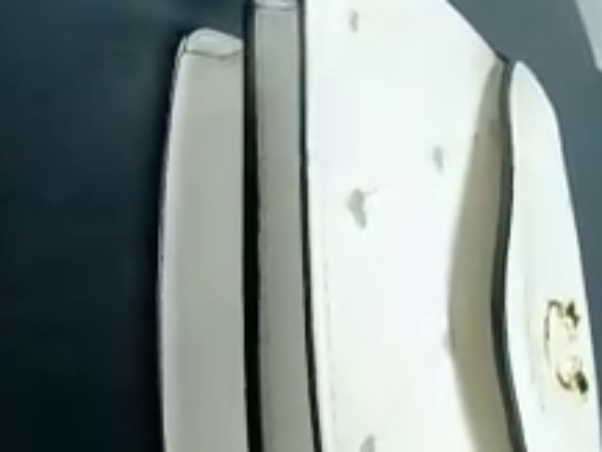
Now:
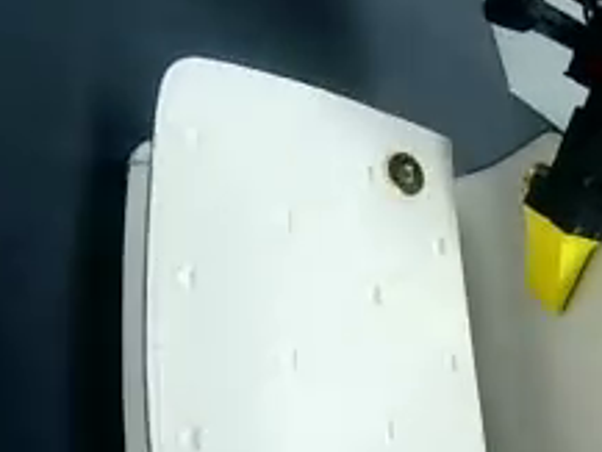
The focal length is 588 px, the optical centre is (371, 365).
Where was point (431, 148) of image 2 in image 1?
moved
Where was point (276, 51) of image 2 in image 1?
out of view
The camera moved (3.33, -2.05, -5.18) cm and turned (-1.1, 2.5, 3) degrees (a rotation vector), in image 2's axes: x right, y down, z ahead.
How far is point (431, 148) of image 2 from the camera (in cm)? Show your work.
Same point in image 1: it moved, so can't triangulate
Depth ≈ 24.1 cm
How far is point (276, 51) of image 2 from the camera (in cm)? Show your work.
Same point in image 1: out of view, so can't triangulate
Depth ≈ 28.0 cm
